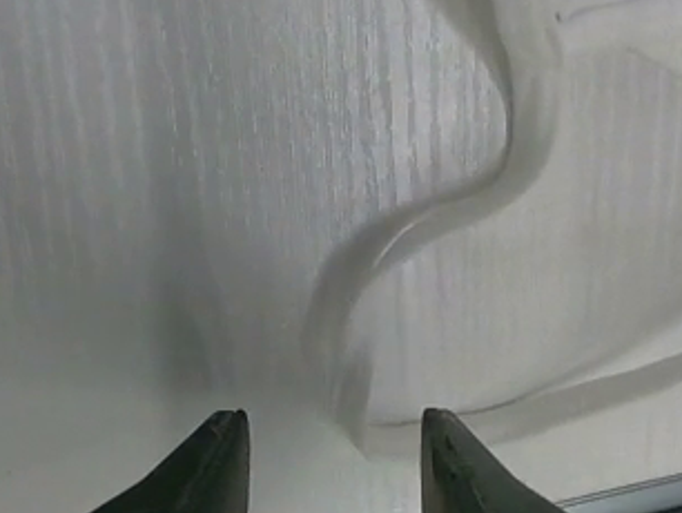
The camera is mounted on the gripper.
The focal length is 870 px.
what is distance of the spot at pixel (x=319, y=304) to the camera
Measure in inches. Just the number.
6.1

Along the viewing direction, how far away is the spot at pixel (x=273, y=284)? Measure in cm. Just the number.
15.1

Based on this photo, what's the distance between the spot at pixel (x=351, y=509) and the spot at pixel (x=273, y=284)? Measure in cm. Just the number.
5.2

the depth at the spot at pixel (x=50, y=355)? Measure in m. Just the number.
0.143

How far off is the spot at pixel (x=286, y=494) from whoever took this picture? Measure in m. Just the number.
0.166

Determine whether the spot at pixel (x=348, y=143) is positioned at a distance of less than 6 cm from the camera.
No

